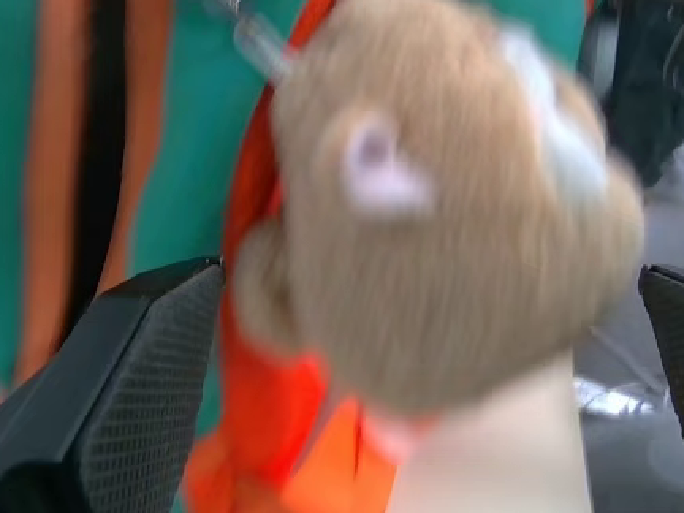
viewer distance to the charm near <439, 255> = 0.096 meters
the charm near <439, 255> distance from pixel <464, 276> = 0.005 meters
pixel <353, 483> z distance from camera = 0.244 meters
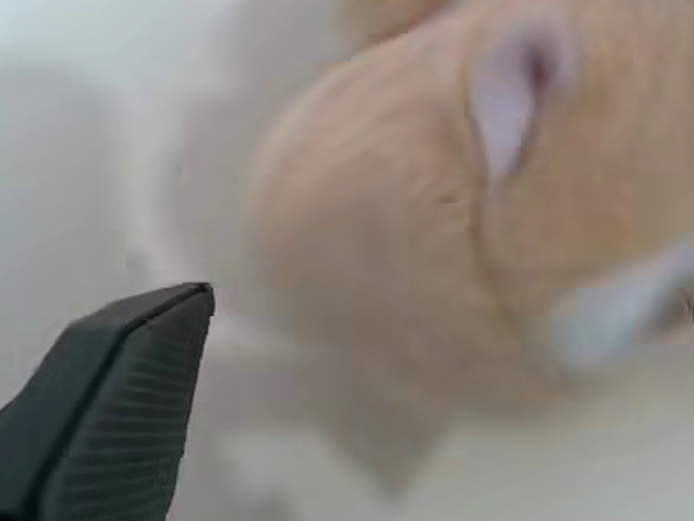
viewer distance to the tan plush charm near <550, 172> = 0.092 meters
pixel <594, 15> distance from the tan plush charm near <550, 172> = 0.023 meters
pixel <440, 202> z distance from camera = 0.096 meters
